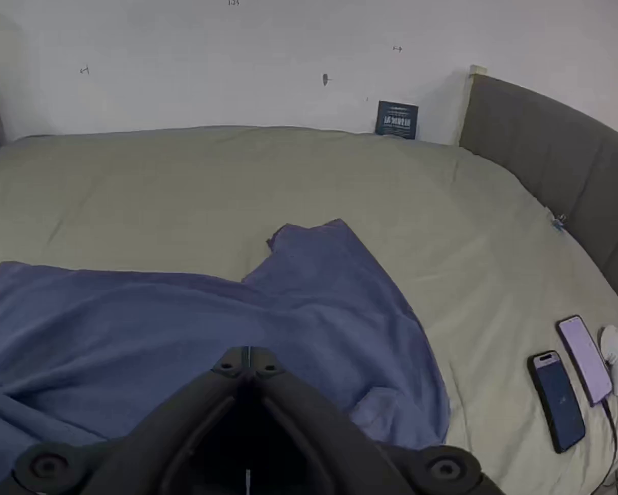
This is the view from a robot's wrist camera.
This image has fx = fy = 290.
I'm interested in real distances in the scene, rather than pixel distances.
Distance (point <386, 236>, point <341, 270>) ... 0.140 m.
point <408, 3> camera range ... 0.773 m.
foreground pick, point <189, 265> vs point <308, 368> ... Point <308, 368>.
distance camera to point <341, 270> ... 0.399 m.
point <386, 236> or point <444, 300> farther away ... Point <386, 236>.
